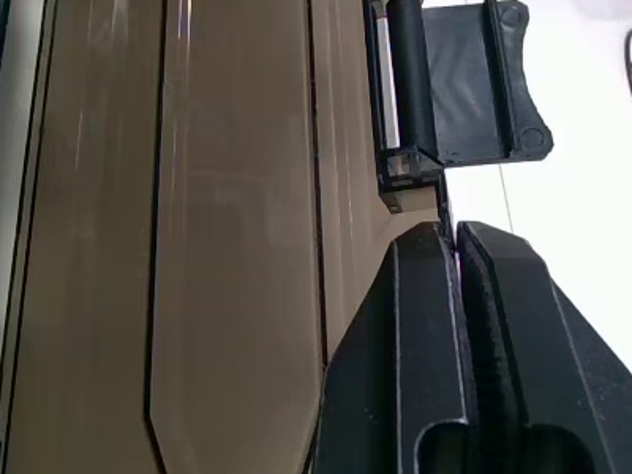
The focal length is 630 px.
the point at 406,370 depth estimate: 6.4 cm.
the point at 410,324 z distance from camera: 6.9 cm.
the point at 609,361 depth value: 6.7 cm.
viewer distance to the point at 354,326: 7.4 cm.
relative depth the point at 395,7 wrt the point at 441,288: 3.9 cm.
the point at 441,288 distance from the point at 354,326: 1.1 cm.
